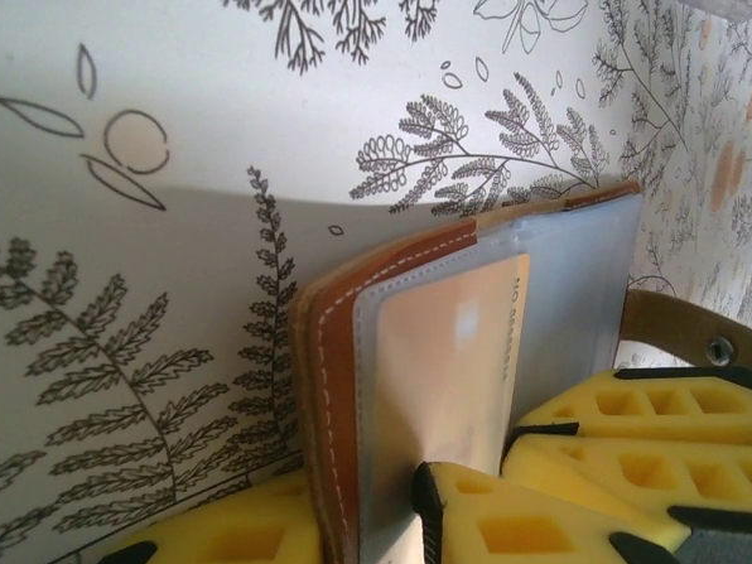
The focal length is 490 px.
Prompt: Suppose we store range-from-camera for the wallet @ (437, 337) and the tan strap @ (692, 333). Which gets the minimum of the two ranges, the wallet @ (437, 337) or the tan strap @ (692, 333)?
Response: the wallet

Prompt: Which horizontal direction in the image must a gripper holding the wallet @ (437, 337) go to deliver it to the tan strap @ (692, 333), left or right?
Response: right

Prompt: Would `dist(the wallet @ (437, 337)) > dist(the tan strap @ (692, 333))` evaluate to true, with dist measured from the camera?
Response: no

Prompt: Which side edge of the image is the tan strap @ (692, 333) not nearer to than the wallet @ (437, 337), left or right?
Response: left

